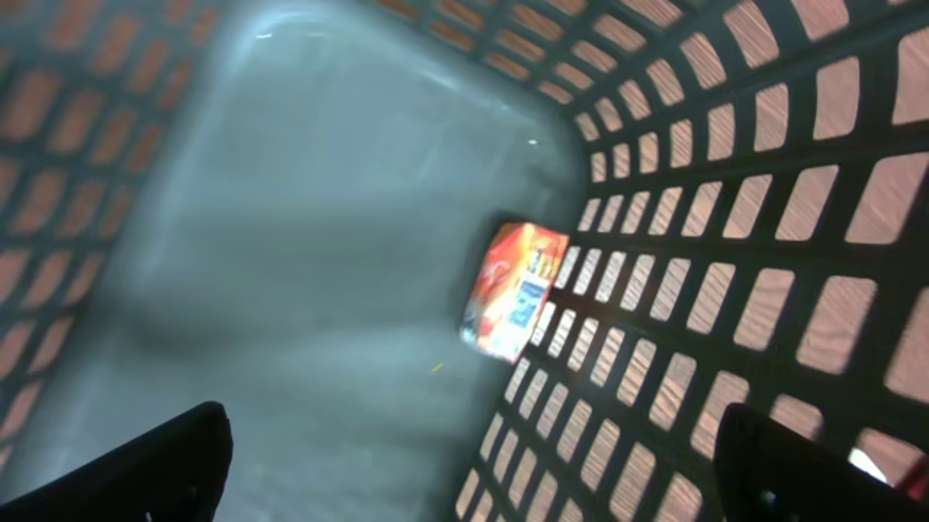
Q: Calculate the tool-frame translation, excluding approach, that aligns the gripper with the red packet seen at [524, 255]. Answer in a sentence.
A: It's 1.2 inches to the right and 1.3 inches down in the gripper's frame.
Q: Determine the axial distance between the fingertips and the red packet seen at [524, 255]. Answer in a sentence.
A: The forward offset of the red packet seen at [524, 255] from the gripper's fingertips along the gripper's axis is 6.0 inches.
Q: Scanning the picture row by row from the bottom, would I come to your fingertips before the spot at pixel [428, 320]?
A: Yes.
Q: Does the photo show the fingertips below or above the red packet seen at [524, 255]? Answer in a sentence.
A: In the photo, the fingertips are below the red packet seen at [524, 255].
